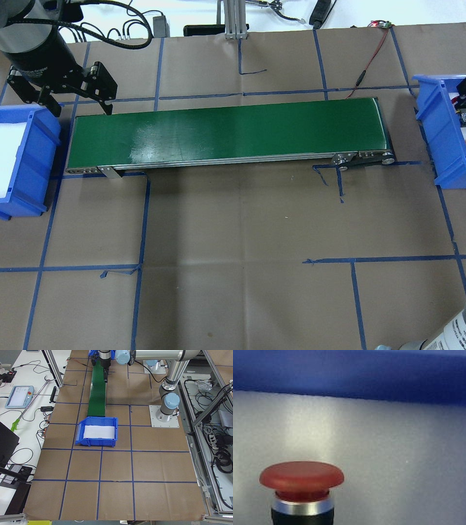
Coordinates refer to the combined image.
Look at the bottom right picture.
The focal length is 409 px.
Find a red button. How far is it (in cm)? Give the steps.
Position in the image: (301, 479)
Endpoints: (259, 481), (343, 481)
Apparent size = 343 - 259 = 84 px
True size ~ 4.1 cm
Depth = focal length * true size / apparent size = 409 * 4.1 / 84 = 20.0 cm
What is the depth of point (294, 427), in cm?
21.1
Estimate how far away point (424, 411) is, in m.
0.21
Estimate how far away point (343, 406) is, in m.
0.21
